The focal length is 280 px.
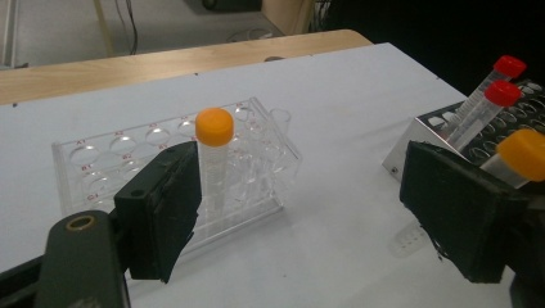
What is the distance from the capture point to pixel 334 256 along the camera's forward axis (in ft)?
0.792

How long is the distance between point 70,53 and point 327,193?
5.876 ft

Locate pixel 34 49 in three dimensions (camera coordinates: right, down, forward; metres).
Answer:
(-1.276, -0.563, 1.485)

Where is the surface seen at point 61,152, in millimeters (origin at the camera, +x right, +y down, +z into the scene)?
(-139, -1, 182)

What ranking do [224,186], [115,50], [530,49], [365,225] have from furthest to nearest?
[115,50] > [530,49] > [365,225] > [224,186]

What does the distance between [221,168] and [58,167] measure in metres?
0.102

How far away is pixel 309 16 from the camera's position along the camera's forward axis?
178.9 centimetres

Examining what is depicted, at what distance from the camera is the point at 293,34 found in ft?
6.384

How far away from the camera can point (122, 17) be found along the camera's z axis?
1804mm

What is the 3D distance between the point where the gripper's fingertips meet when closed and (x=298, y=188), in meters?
0.177

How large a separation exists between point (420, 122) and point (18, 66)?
1826mm

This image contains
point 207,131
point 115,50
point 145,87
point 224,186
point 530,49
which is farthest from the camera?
point 115,50

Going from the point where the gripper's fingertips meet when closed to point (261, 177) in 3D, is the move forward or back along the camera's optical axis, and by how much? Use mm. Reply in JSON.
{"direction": "forward", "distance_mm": 91}

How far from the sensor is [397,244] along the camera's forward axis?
0.842ft

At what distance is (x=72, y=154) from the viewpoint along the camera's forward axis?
0.184 meters

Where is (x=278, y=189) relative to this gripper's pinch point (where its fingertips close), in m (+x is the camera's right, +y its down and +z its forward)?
(-0.005, 0.028, 0.128)

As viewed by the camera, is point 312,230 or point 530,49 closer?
point 312,230

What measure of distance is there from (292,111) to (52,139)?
0.264 m

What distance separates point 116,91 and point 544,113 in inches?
19.55

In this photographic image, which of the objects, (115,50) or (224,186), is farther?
(115,50)

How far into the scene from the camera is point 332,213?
270 millimetres

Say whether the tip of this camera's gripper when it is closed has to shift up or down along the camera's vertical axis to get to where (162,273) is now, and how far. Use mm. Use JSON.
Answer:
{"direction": "down", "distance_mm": 28}

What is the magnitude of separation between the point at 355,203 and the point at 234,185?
0.144 meters

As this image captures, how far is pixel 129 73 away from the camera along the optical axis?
1.287ft

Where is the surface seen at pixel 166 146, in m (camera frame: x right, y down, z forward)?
(-0.076, -0.005, 0.202)

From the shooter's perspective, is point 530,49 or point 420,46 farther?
point 420,46

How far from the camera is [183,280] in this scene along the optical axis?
0.209 metres
